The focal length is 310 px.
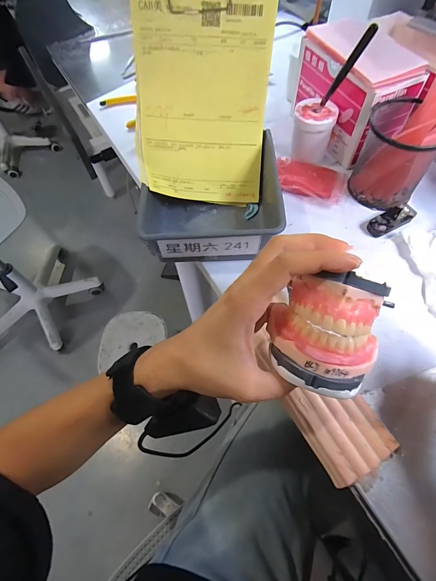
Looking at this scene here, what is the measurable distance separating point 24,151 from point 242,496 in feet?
6.726

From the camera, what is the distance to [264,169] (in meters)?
0.401

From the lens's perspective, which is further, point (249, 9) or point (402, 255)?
point (402, 255)

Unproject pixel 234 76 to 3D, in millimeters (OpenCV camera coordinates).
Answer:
(19, -247, 361)

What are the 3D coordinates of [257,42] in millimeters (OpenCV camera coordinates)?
(43, -269, 339)

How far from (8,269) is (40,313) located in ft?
0.654

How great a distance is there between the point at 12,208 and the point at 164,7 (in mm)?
794

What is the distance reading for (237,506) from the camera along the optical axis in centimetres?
42.0

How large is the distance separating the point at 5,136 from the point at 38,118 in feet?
0.798

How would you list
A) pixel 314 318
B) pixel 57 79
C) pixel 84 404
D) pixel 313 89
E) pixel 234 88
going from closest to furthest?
pixel 314 318 → pixel 84 404 → pixel 234 88 → pixel 313 89 → pixel 57 79

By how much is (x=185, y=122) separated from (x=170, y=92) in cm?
3.5

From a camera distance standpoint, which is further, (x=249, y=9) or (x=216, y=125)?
(x=216, y=125)

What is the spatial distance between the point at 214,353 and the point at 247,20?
0.347 meters

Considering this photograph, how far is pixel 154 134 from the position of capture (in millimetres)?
380

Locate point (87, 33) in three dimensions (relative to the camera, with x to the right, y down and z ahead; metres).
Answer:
(-0.297, -0.587, 0.714)

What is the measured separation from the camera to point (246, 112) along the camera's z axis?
381 millimetres

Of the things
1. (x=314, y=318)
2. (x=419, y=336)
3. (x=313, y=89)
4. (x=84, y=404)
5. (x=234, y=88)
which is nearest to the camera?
(x=314, y=318)

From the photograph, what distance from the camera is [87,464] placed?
101.2 cm

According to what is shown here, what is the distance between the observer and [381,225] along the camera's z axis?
379 millimetres

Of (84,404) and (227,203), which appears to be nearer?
(84,404)

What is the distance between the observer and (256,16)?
1.069 feet

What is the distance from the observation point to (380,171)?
397 mm

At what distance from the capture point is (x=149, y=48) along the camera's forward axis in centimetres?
34.3
